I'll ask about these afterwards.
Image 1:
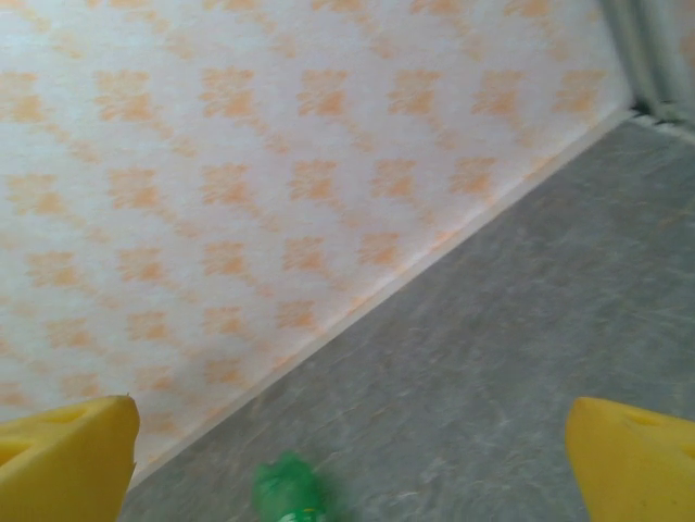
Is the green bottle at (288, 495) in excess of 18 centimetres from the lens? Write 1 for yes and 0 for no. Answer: 1
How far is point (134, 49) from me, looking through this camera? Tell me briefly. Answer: Its depth is about 37.6 centimetres.
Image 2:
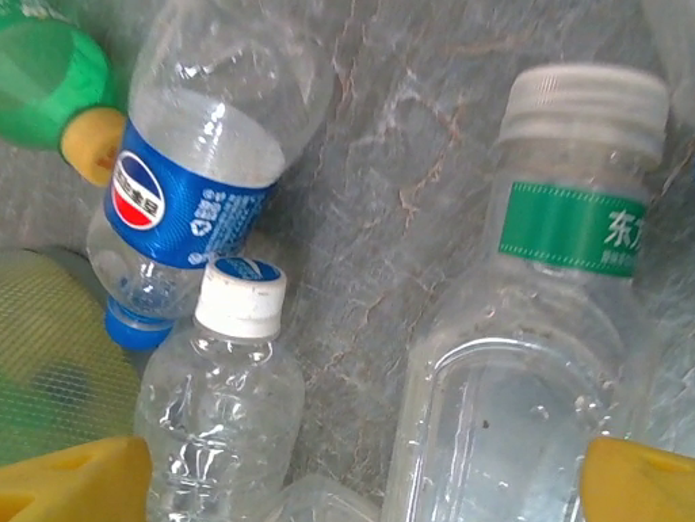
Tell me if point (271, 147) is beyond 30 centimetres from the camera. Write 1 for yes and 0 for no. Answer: 0
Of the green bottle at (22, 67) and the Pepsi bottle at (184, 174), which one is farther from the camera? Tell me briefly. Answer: The green bottle, it's more distant.
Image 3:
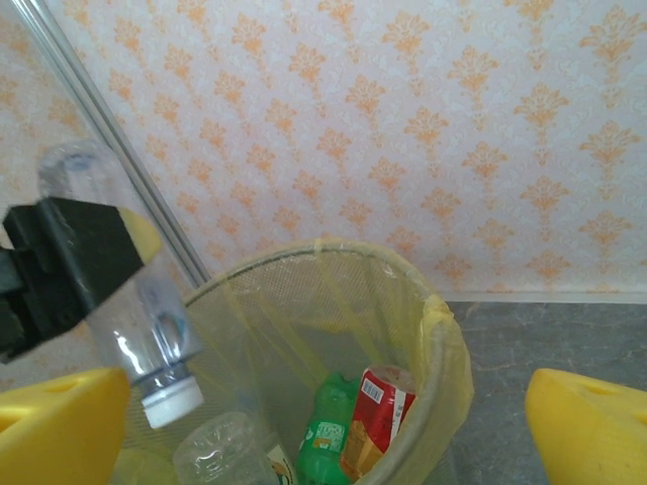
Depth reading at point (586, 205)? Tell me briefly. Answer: 53.0 centimetres from the camera.
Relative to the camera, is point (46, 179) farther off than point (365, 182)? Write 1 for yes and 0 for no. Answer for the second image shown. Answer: 1
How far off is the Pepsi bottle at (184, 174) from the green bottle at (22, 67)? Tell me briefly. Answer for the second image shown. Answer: Best guess: 11.3 centimetres.
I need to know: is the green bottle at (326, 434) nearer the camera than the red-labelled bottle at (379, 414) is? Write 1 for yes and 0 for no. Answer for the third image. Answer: 0
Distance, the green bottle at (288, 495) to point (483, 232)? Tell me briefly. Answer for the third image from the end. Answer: Approximately 33.4 centimetres.
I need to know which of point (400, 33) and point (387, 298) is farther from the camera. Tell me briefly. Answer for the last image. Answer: That's point (400, 33).
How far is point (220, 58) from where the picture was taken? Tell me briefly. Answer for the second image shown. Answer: Looks like 15.9 centimetres.
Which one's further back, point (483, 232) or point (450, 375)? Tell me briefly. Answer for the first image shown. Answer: Point (483, 232).
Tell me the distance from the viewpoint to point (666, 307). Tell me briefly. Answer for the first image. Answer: 31.2 centimetres.
